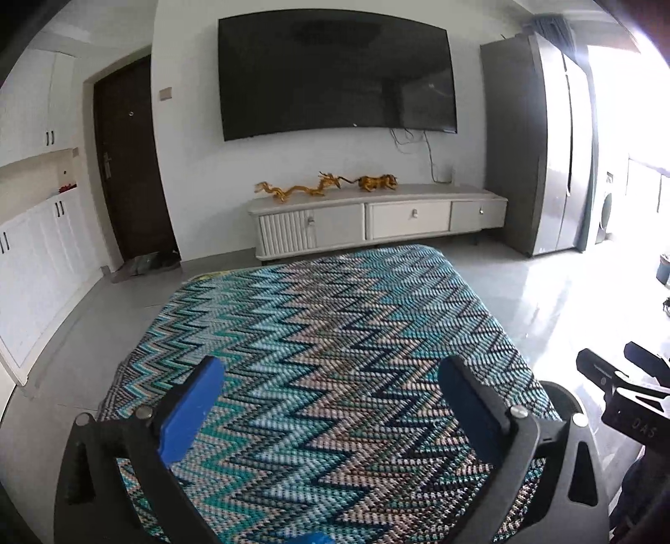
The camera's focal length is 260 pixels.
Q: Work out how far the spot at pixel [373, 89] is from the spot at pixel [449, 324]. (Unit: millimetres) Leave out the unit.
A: 1544
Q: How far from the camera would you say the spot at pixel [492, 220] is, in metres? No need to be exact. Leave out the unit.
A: 1.60
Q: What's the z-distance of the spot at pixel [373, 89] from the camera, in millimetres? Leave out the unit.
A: 1252
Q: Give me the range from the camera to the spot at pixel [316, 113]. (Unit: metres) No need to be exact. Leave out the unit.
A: 1.28
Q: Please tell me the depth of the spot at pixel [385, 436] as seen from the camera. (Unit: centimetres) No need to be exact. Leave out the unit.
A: 22
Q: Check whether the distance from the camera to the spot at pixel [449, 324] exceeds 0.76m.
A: No.
